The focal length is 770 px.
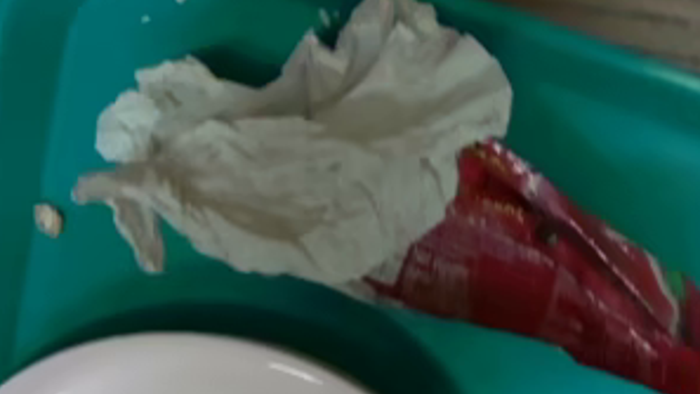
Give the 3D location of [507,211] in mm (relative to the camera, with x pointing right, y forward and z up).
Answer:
(43, 205, -4)

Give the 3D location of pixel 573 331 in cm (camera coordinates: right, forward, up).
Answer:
(6.3, 20.8, -3.8)

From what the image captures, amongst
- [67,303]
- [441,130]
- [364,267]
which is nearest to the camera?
[441,130]

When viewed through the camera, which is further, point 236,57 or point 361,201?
point 236,57

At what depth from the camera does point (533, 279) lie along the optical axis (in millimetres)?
206

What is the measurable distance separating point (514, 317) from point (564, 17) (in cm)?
8.5

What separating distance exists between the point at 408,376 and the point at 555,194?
7.7cm

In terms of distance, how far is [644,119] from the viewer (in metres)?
0.208

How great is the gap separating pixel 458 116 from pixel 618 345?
8.1 cm

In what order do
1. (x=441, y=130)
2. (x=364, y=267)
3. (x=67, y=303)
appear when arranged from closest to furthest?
(x=441, y=130)
(x=364, y=267)
(x=67, y=303)

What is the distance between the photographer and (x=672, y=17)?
20.4cm

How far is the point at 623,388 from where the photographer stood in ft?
0.739

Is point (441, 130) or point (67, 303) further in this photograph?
point (67, 303)

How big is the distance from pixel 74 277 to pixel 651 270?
17.7 centimetres

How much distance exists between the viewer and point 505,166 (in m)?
0.204

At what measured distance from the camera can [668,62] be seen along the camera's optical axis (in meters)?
0.206

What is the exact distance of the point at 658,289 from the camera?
0.208m

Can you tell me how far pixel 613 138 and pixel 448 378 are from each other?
90 mm

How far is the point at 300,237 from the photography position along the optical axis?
19.5 cm

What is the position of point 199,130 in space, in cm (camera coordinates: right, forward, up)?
(-3.5, 19.5, 1.5)

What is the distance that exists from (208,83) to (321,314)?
8.0 centimetres

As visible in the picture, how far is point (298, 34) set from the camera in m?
0.224

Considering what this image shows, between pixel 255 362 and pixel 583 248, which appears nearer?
pixel 583 248
